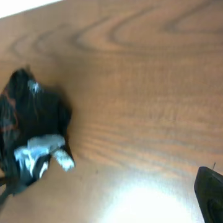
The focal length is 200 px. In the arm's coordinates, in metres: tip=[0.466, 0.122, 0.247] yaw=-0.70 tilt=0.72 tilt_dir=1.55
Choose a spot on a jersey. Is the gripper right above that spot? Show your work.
Jersey: at (25, 126)
Where the gripper would land: (174, 149)
Error right in the image: about -0.286 m
Error up in the image: about 0.037 m
Image right, in the arm's axes = (cos(yaw), sin(yaw)) = (cos(-0.70), sin(-0.70)) = (0.765, -0.644)
Image up, in the arm's axes = (-sin(yaw), cos(yaw)) = (0.644, 0.765)
Move = error right * image right + error up * image up = -0.286 * (0.765, -0.644) + 0.037 * (0.644, 0.765) = (-0.195, 0.212) m
Target = tip + move = (0.466, 0.122) + (-0.195, 0.212) = (0.271, 0.334) m
Distance to move = sqrt((-0.195)^2 + 0.212^2) = 0.288 m
Lined up (within 0.02 m)? 0.288 >= 0.02, so no
